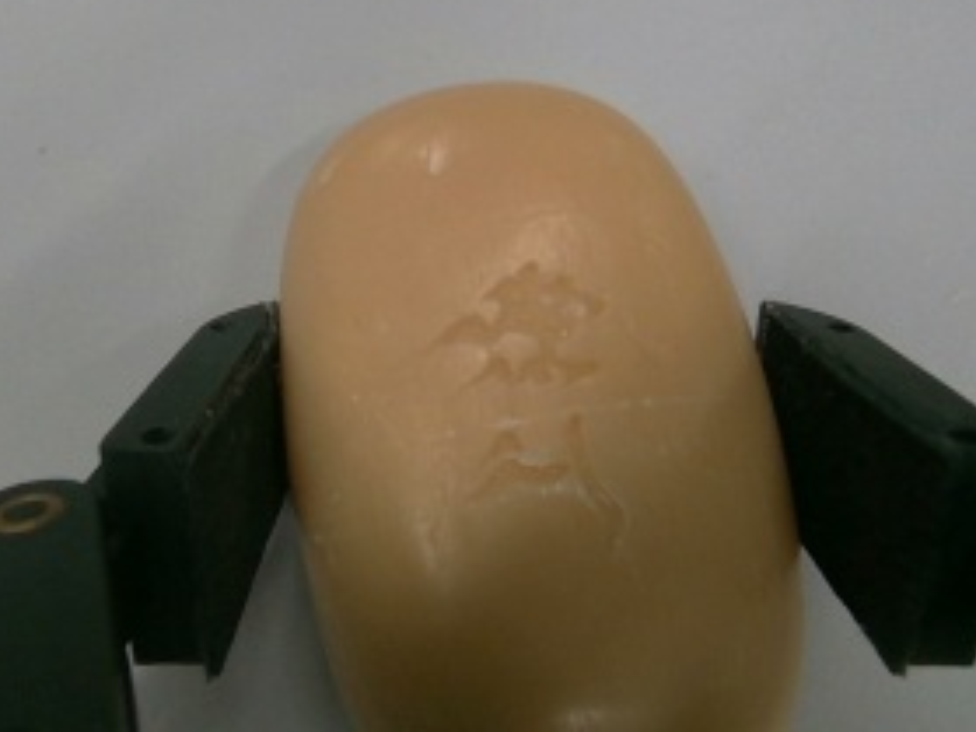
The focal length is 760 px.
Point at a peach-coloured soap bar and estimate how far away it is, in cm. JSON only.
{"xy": [536, 446], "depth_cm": 7.3}
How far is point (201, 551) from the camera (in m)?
0.067
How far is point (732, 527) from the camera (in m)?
0.075
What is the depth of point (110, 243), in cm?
11.3
